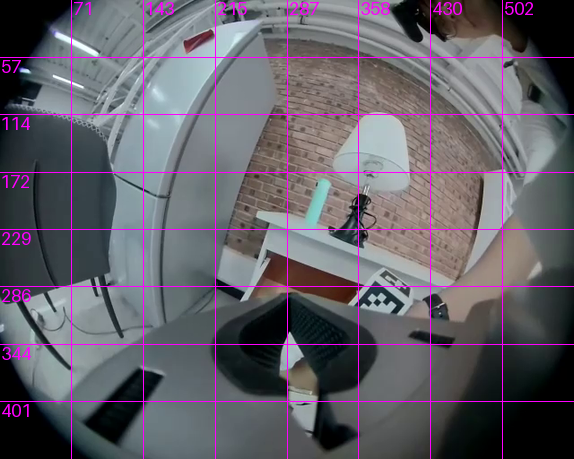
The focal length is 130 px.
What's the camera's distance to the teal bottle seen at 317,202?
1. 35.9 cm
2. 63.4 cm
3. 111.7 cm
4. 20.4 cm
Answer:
2
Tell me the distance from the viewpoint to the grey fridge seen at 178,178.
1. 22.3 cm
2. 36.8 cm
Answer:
2
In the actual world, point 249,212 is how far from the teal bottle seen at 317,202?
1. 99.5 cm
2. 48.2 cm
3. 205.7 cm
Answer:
2
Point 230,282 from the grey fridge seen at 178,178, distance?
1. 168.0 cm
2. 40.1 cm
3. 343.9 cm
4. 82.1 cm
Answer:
4
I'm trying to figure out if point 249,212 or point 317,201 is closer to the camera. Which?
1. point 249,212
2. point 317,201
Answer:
2
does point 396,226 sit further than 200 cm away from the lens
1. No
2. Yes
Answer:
1
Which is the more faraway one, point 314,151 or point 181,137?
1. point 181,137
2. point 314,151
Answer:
2
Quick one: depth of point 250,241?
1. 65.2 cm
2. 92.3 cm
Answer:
2
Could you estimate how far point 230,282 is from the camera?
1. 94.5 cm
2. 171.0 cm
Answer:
1
